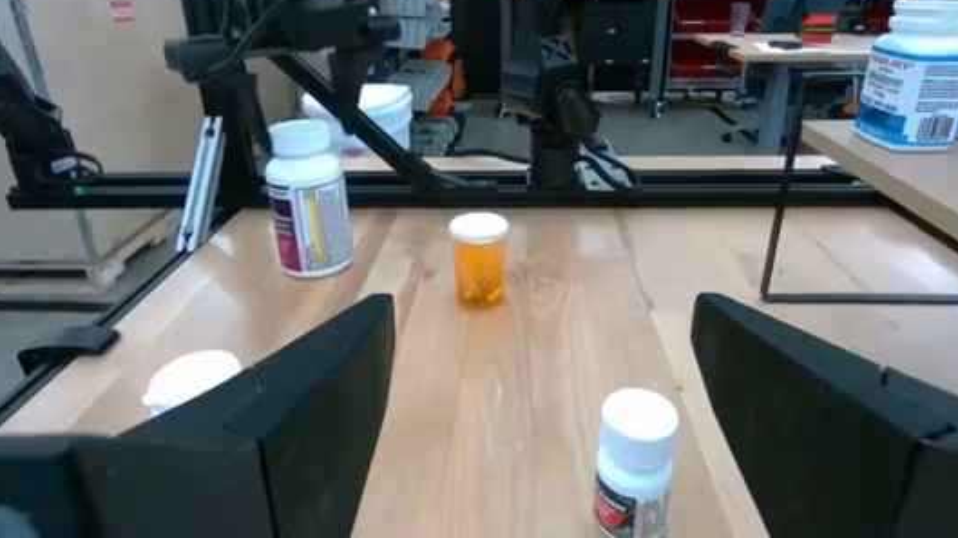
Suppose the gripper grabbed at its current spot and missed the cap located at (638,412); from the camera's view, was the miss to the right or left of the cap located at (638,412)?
left

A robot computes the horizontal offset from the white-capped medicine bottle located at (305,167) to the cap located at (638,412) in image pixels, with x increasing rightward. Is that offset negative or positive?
positive

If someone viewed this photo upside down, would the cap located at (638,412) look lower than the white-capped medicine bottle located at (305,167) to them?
no

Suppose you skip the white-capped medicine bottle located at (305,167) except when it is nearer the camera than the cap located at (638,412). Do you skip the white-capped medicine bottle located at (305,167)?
yes

